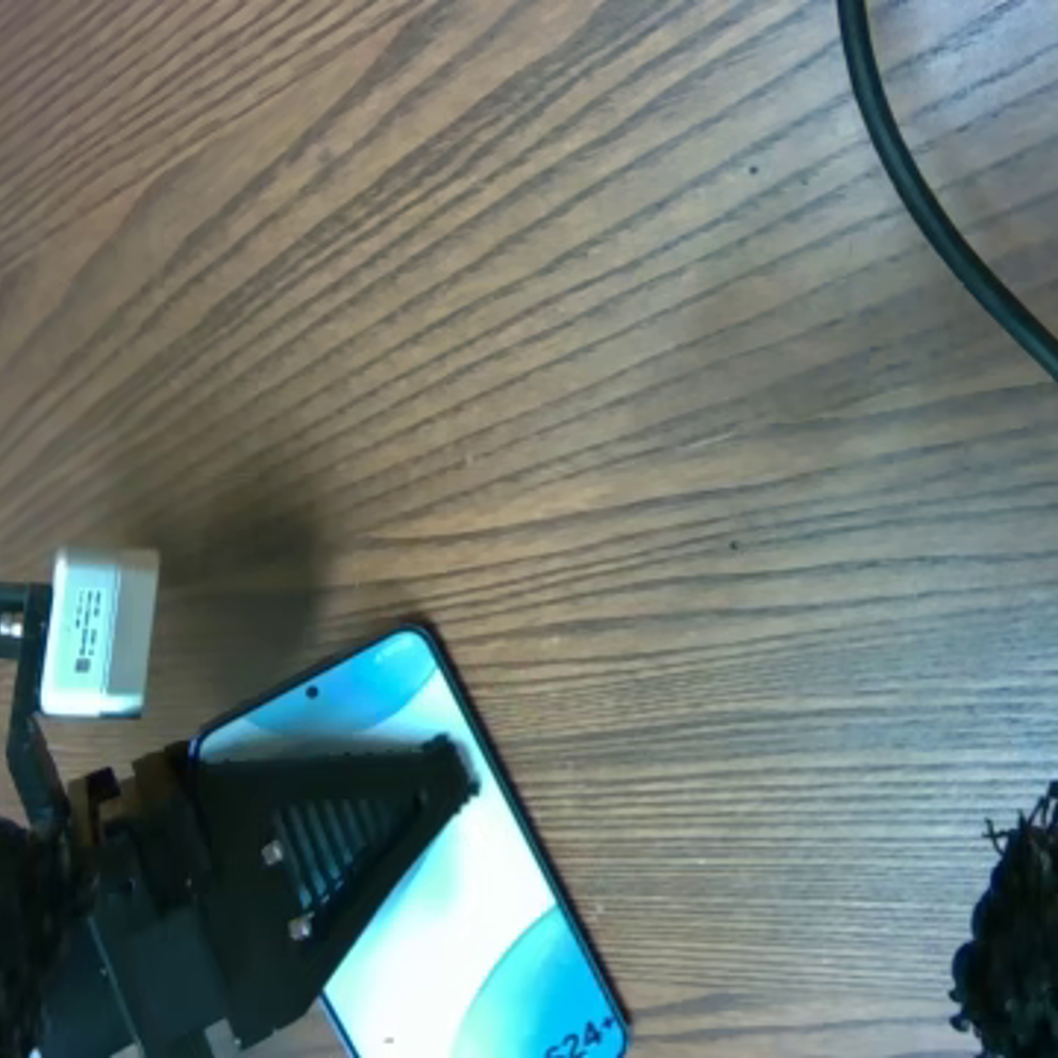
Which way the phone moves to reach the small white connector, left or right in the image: left.
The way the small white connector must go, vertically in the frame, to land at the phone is down.
